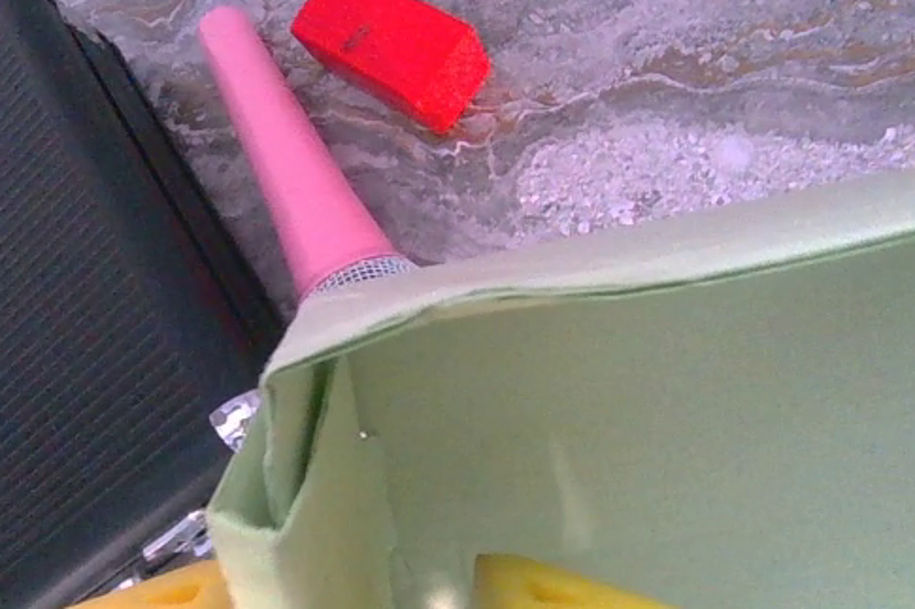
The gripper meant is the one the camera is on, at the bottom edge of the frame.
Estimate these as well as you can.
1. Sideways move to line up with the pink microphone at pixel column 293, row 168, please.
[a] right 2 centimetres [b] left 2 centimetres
b
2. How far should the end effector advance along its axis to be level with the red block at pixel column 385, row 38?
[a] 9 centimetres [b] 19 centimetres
b
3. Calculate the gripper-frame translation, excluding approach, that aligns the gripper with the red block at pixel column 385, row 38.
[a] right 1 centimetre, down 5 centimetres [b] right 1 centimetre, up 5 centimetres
b
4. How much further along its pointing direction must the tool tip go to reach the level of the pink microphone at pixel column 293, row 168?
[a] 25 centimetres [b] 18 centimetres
b
